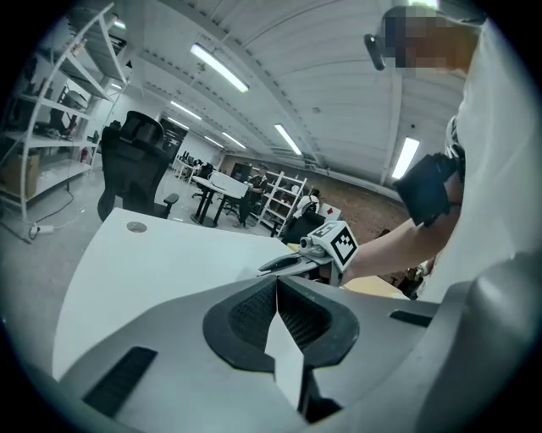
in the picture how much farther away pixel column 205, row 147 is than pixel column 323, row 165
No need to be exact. 1.1 m
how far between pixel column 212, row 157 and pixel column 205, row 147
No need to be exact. 0.6 m
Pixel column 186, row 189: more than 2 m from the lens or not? Yes
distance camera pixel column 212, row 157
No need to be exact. 5.1 m
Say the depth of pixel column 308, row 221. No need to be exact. 1.8 m
